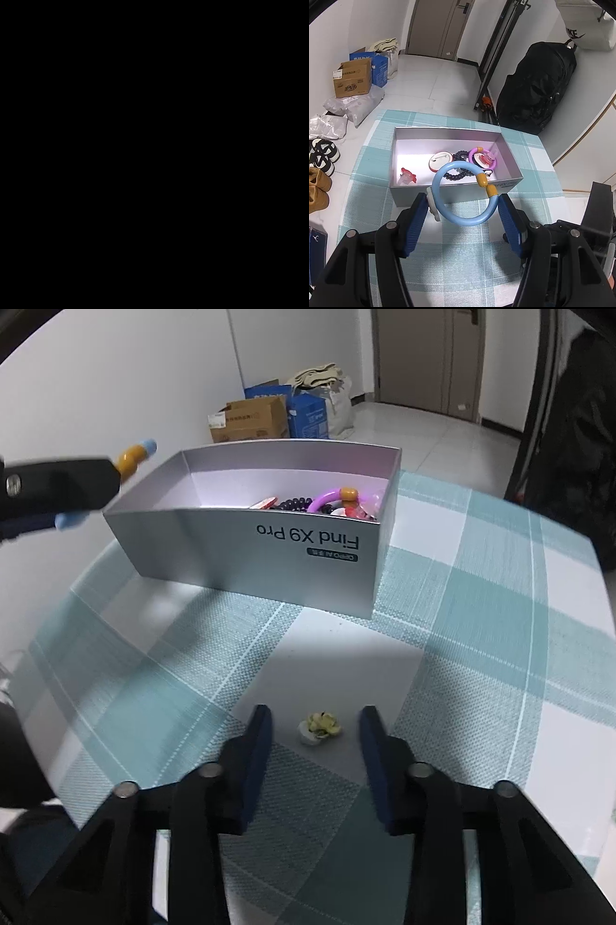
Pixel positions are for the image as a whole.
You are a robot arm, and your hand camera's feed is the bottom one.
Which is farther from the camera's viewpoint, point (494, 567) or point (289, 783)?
point (494, 567)

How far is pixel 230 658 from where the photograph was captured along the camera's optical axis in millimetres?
151

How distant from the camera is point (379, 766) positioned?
3.08 inches

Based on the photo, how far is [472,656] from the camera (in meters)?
0.134

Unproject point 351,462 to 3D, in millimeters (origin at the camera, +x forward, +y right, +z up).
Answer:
(179, 29, 106)

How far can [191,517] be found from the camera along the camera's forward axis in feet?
0.446

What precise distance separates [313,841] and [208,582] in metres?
0.157

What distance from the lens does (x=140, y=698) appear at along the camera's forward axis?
0.463ft

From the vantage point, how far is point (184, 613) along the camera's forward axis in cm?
17.5

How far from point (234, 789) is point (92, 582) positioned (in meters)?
0.242

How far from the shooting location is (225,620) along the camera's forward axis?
167mm

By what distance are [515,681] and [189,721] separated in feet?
0.557

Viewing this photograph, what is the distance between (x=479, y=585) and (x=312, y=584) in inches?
4.24

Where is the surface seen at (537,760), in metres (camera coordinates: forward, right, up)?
(0.094, 0.109, -0.066)

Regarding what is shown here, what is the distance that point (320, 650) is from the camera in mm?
148

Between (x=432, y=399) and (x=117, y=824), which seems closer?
(x=117, y=824)
